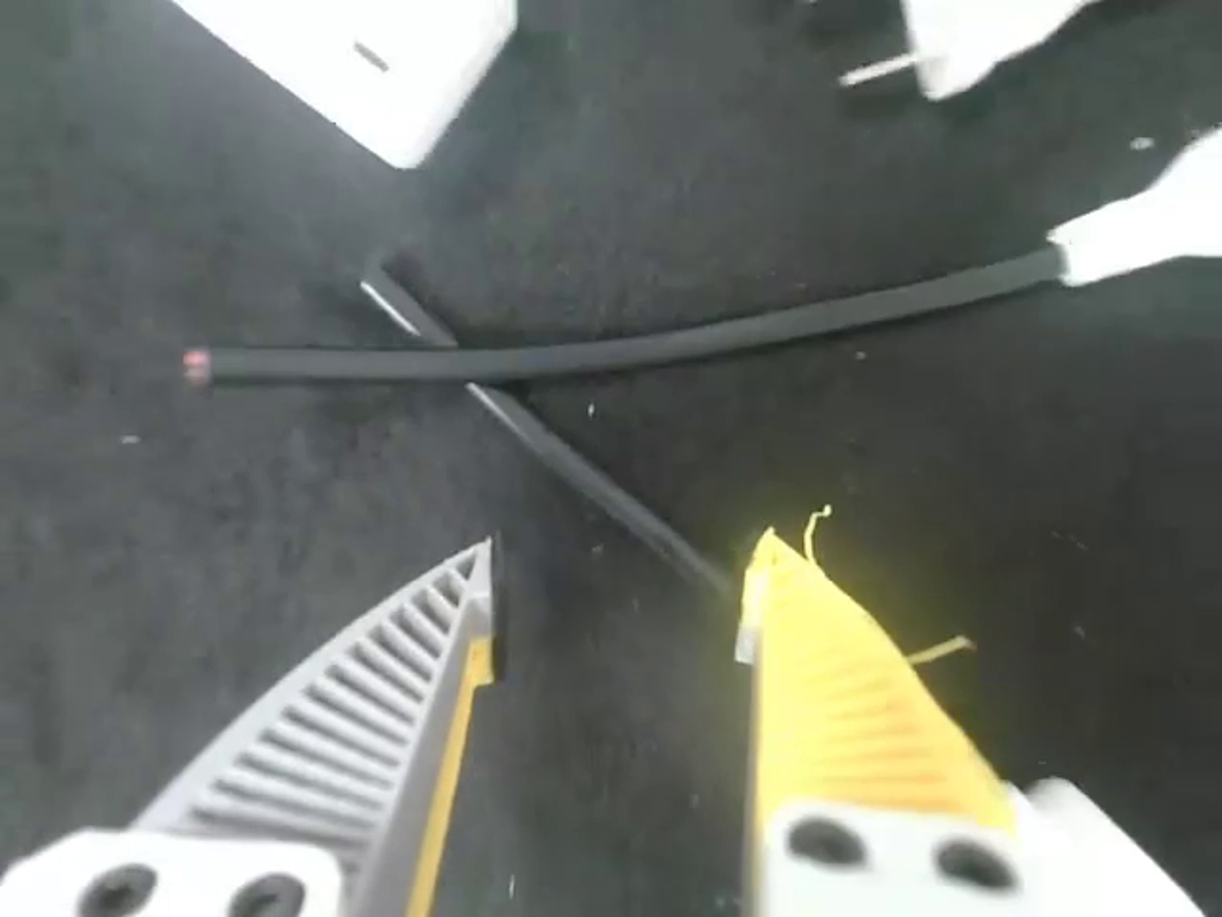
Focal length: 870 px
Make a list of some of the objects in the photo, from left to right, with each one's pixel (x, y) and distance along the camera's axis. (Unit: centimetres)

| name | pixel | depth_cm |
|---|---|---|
| black cable | [233, 365] | 12.6 |
| black metal rod | [382, 289] | 12.6 |
| white plastic box | [392, 75] | 10.5 |
| white plug | [1180, 214] | 12.5 |

